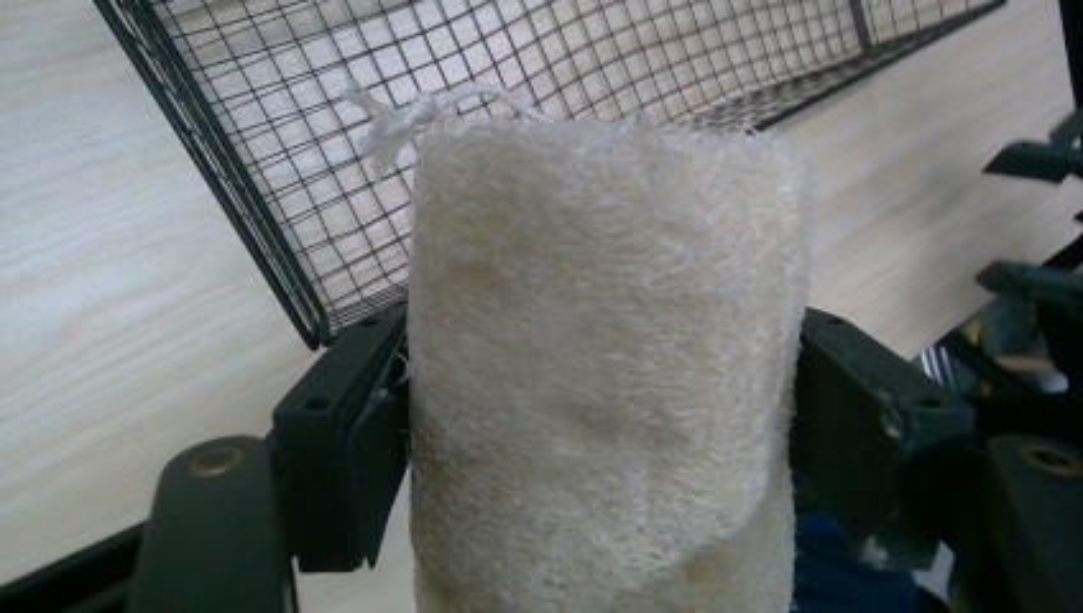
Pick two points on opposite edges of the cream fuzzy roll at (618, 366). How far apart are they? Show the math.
Real size ≈ 5.5 cm
Opposite edges: (412, 366), (793, 366)
Size in the image = 793 − 412 = 381 px
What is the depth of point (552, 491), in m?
0.07
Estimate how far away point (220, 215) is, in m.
0.22
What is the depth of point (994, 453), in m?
0.06
